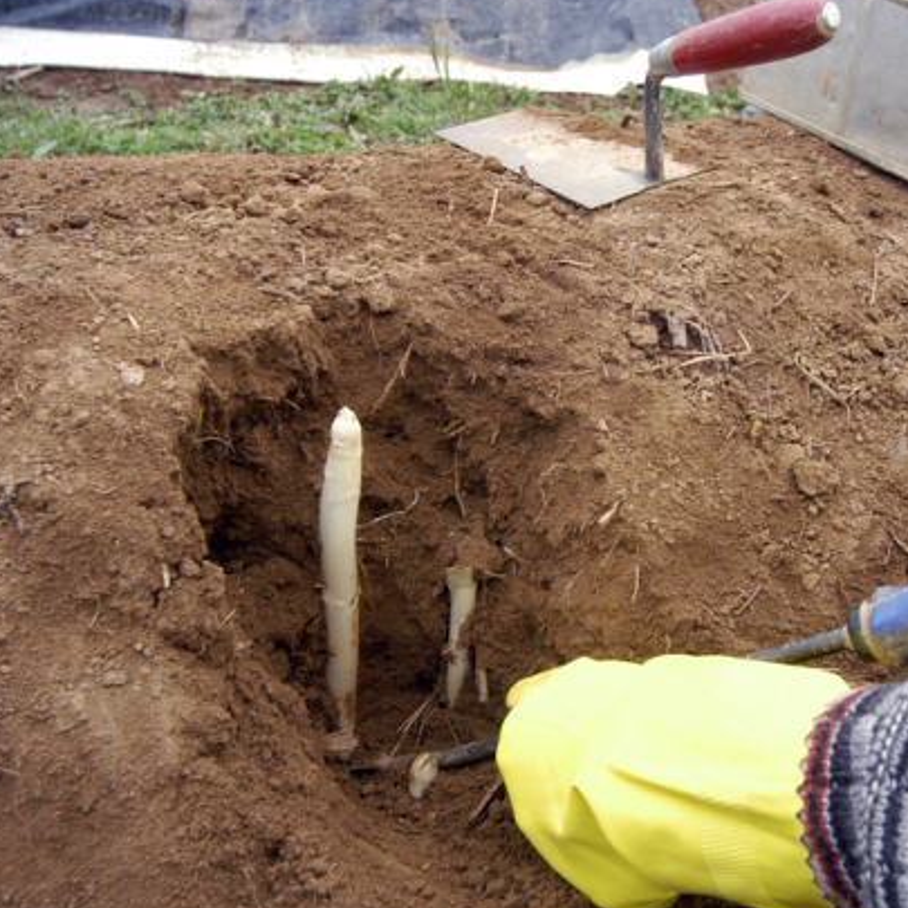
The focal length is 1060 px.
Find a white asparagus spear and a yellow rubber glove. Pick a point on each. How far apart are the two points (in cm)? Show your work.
White asparagus spear: at (341, 566), depth ≈ 55.5 cm
Yellow rubber glove: at (671, 779), depth ≈ 35.9 cm
Offset across the image ≈ 16.9 cm
Depth offset = 55.5 - 35.9 = 19.6 cm
Total distance = √(offset across the image² + depth offset²) = √(16.9² + 19.6²) = 25.9 cm
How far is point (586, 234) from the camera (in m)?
0.66
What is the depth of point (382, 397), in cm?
60.0
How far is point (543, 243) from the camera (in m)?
0.65
